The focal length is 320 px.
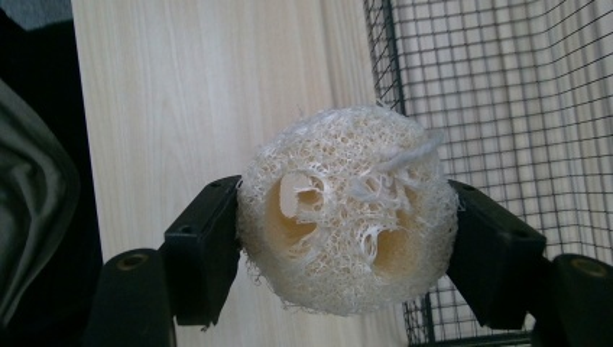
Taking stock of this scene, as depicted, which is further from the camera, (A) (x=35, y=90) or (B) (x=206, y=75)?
(A) (x=35, y=90)

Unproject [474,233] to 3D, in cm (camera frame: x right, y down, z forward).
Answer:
(4.0, 1.4, 7.4)

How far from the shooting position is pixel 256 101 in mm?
262

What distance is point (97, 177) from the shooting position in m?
0.264

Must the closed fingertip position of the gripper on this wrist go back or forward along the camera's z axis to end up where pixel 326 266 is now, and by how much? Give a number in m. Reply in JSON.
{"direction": "back", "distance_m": 0.039}

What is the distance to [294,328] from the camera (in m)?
0.256

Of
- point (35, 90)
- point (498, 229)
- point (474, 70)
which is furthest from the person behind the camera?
point (35, 90)

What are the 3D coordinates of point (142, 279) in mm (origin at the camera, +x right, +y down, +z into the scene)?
(-30, 20, 57)

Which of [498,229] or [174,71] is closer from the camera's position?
[498,229]

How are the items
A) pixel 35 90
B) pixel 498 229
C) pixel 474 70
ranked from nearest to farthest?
pixel 498 229 < pixel 474 70 < pixel 35 90

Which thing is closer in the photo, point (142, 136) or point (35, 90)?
point (142, 136)

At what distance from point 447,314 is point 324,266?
9.04 inches

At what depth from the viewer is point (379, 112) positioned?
71mm

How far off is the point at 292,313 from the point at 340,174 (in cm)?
22.1

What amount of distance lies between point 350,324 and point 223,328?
105mm

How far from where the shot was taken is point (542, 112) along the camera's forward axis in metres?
0.252

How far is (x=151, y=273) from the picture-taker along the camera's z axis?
0.059m

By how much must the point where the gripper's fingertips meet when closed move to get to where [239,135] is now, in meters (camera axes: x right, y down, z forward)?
(-0.064, -0.038, 0.149)

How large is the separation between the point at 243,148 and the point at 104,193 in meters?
0.124

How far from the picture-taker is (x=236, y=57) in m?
0.263

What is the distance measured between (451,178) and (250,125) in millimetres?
170

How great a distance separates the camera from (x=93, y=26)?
0.879 ft

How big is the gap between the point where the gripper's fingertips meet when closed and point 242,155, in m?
0.162

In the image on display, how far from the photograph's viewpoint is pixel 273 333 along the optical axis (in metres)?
0.257

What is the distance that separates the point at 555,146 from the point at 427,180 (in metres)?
0.253

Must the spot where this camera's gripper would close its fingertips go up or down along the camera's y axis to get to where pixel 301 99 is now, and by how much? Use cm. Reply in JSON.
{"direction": "up", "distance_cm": 6.8}

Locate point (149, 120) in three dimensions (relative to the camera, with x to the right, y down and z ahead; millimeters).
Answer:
(-132, -44, 264)
